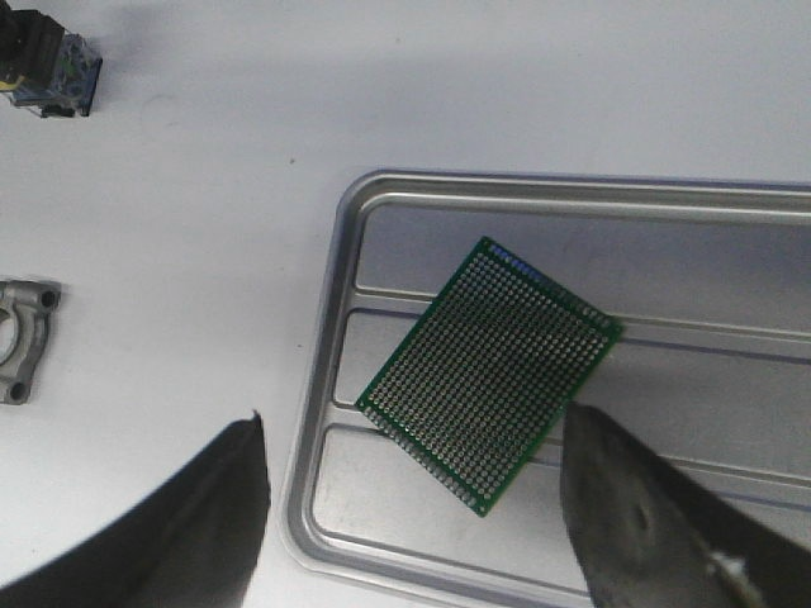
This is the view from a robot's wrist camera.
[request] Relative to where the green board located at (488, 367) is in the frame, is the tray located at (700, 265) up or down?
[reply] up
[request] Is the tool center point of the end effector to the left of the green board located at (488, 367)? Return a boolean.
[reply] true
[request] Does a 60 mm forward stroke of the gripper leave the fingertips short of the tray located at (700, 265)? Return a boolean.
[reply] true
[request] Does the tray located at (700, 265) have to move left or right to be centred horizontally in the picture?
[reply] left
